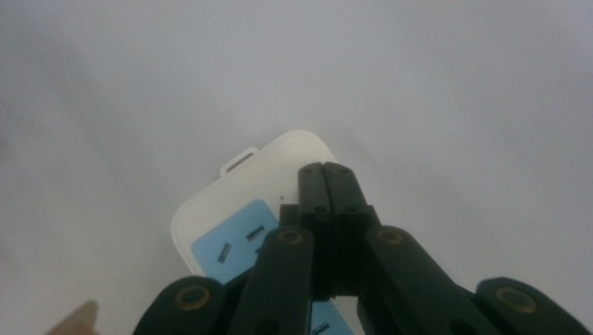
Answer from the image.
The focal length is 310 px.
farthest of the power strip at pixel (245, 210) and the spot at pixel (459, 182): spot at pixel (459, 182)
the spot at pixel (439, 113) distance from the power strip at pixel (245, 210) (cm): 10.0
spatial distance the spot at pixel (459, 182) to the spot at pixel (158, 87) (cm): 15.4
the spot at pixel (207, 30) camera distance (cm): 15.3
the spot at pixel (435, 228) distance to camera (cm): 14.1
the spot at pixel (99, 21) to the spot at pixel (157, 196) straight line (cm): 9.7
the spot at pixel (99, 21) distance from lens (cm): 15.7
